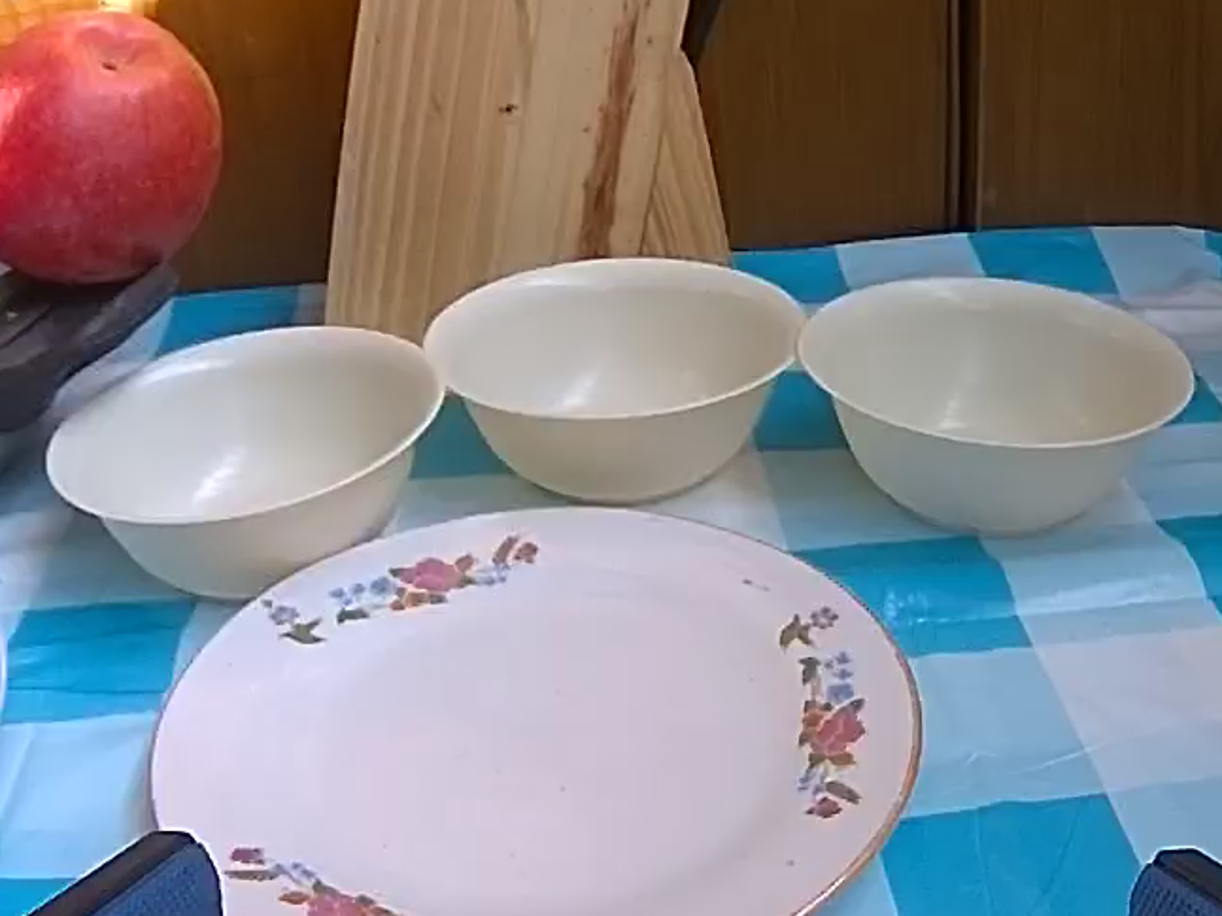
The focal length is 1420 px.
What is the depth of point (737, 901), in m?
0.27
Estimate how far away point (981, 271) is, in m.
0.55
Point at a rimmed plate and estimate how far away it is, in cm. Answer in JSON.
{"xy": [539, 748], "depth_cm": 31.9}
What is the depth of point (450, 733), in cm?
32.2
